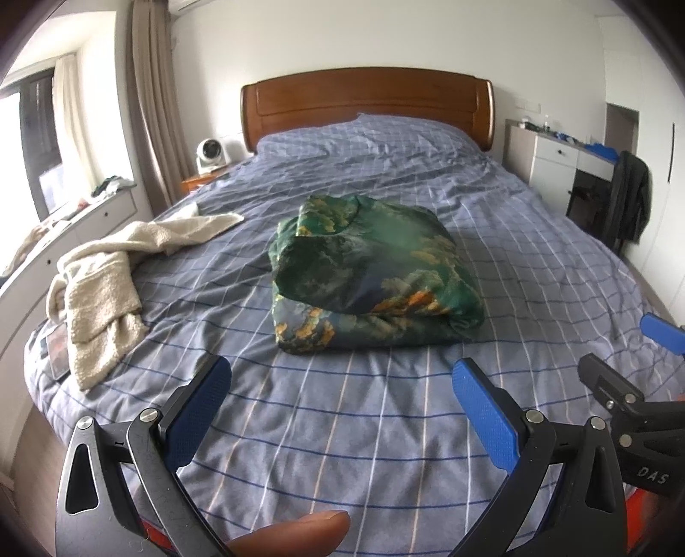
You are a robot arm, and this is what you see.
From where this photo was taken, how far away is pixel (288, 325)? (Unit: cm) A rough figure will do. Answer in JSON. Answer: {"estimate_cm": 32}
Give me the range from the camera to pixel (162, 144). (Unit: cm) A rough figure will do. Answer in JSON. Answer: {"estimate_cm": 156}
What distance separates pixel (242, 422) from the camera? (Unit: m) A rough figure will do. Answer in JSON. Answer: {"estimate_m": 0.26}
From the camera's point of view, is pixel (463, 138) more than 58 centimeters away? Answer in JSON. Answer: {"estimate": true}
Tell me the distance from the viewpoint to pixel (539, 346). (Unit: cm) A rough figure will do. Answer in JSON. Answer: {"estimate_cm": 30}
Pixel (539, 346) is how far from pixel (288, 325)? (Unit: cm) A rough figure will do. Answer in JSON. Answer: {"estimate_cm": 35}
